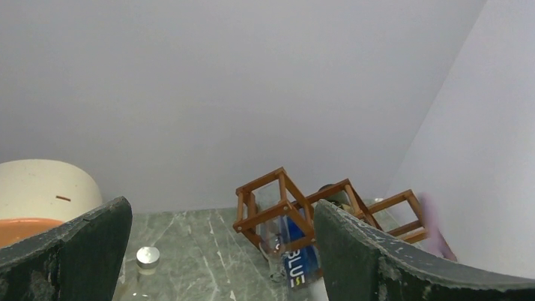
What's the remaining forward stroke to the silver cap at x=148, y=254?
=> Roughly 11.1 centimetres.
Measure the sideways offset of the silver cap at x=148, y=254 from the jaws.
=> Left: 11.9 centimetres.
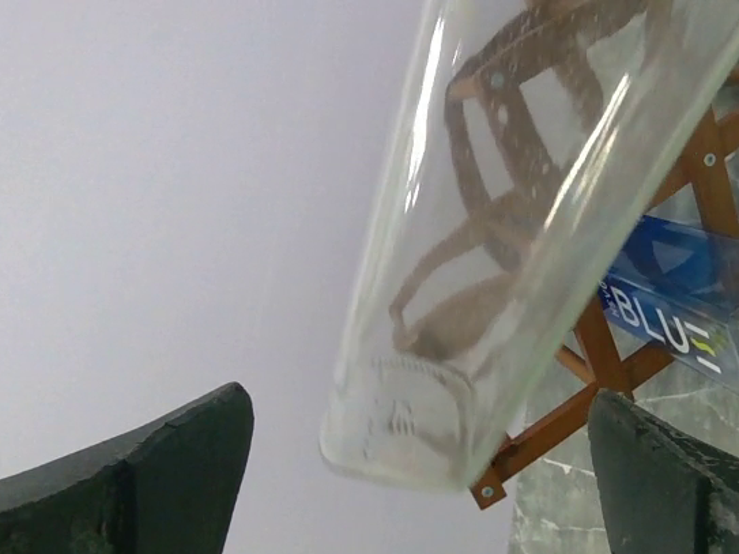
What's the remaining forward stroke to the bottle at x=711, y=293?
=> Roughly 12.9 centimetres.
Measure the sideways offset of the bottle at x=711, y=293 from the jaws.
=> Right: 14.5 centimetres.
